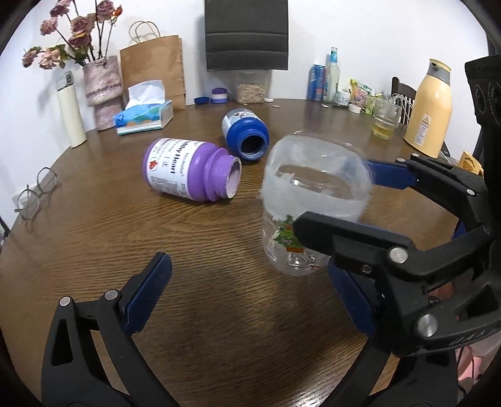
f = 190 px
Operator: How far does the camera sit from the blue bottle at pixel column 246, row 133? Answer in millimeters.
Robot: The blue bottle at pixel column 246, row 133 sits about 240 millimeters away.
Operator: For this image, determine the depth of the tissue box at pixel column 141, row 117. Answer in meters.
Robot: The camera is 0.375 meters from the tissue box at pixel column 141, row 117.
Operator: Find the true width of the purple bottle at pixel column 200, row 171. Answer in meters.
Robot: Maybe 0.058 meters.
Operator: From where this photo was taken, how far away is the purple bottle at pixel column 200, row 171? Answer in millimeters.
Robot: Maybe 174 millimeters.
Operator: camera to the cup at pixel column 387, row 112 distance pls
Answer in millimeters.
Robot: Close to 384 millimeters.
